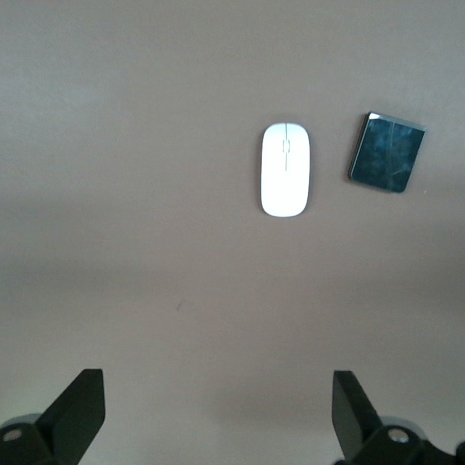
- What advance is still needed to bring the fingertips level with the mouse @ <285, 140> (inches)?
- Approx. 12.2 inches.
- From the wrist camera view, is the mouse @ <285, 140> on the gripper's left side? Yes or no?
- no
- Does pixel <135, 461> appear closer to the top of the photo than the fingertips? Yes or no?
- No.
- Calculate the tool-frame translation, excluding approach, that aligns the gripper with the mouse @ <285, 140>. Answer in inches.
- Right by 2.4 inches; up by 6.2 inches.
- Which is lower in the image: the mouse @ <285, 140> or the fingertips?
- The fingertips.
